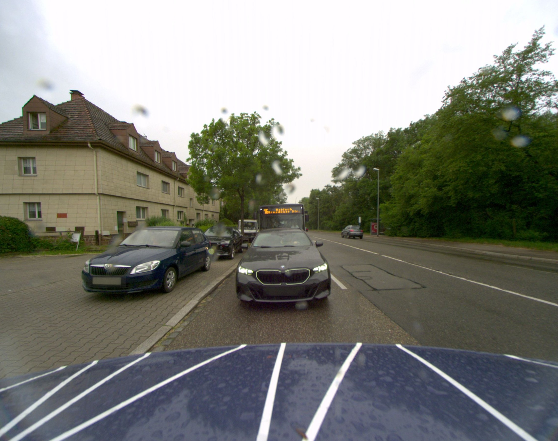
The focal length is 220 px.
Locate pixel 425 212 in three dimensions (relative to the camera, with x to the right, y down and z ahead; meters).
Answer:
(14.99, -0.75, 22.59)

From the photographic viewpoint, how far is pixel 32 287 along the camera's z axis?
19.4 feet

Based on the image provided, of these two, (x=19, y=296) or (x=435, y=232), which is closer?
(x=19, y=296)

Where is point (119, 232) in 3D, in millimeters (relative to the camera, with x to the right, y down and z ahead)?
(-11305, 913, 16166)

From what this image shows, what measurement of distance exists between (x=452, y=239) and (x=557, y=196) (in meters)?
10.5

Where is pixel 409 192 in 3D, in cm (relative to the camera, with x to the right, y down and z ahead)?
(1393, -293, 2371)

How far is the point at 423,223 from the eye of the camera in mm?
26668

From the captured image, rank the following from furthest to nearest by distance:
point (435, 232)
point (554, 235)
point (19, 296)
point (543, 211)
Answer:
point (435, 232) > point (554, 235) > point (543, 211) > point (19, 296)

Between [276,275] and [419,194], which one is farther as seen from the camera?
[419,194]

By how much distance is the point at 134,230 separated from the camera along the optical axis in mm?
16944

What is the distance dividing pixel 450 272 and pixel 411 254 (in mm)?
5321

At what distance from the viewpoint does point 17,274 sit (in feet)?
24.5

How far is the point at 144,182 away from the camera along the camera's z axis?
1865 cm

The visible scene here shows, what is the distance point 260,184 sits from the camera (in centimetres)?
1499

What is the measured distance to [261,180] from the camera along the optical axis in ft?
45.1

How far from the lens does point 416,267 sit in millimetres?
8278

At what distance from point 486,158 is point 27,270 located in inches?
948

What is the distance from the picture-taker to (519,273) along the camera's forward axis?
7.57 m

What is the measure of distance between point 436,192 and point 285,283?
22.4m

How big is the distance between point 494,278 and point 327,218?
6126 centimetres

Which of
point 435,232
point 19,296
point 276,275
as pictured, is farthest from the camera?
point 435,232

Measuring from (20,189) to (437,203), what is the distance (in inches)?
1243

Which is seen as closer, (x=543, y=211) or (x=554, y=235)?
(x=543, y=211)
